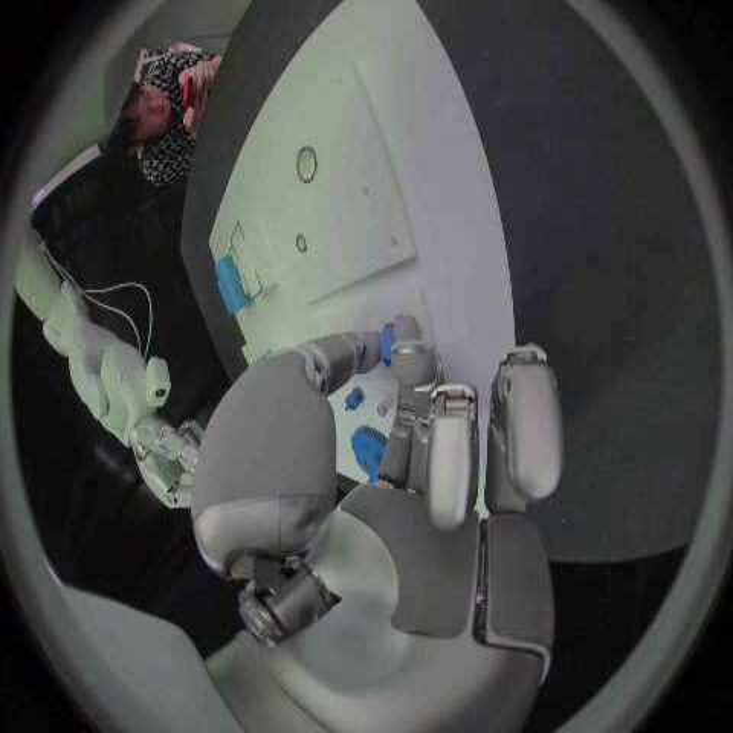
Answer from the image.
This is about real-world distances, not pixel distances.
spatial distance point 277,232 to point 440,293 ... 14.8 cm.
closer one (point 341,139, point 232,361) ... Point 341,139.
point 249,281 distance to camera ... 19.7 cm.
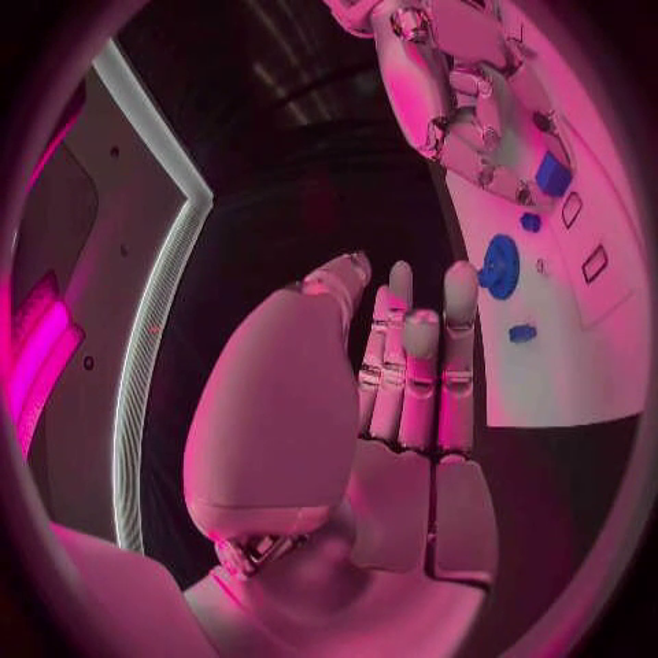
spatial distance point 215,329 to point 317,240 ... 71.9 cm.
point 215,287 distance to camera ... 104.5 cm.
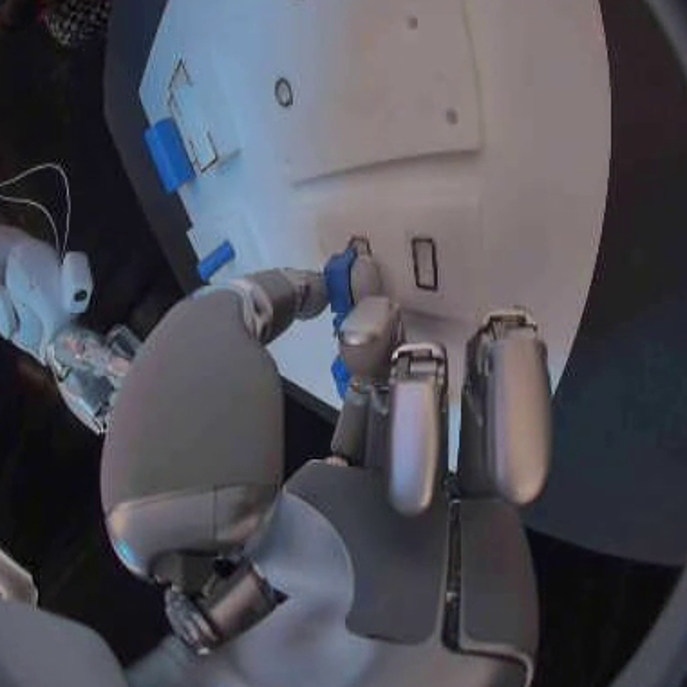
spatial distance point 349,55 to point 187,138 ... 17.5 cm.
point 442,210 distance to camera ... 9.7 cm.
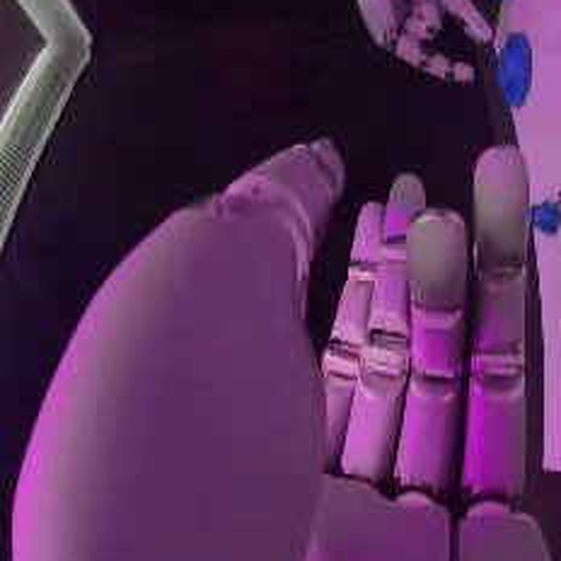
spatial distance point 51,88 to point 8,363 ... 95.6 cm.
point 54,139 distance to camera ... 119.9 cm.
